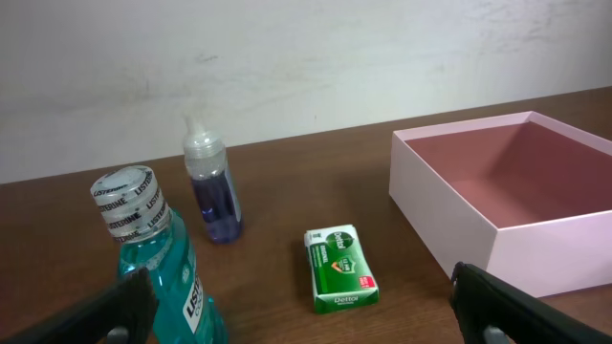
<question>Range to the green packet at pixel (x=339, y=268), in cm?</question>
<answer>~28.5 cm</answer>
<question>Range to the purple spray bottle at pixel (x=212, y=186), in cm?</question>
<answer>~33.0 cm</answer>
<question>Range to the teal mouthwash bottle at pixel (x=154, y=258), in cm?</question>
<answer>~16.8 cm</answer>
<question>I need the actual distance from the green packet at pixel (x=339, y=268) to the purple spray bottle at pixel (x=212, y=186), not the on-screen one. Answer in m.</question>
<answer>~0.156 m</answer>
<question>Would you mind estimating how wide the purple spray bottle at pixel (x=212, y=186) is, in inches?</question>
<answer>~1.7 in</answer>
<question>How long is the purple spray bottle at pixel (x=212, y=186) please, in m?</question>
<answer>~0.138 m</answer>
